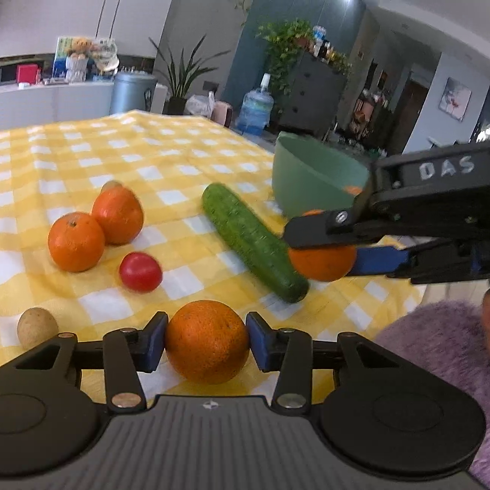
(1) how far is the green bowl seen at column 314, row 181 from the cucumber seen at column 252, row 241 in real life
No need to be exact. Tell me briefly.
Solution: Roughly 10 centimeters.
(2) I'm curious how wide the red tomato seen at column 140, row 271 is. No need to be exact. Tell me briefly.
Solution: Close to 3 centimeters.
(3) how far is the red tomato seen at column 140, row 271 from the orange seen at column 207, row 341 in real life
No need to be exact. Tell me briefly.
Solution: approx 9 centimeters
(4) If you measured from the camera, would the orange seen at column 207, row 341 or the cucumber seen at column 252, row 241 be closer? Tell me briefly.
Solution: Looks like the orange.
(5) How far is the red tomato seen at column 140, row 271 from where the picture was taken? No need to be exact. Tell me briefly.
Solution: The camera is 19 centimeters from the red tomato seen at column 140, row 271.
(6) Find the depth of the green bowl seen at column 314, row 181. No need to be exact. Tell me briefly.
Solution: Roughly 26 centimeters.
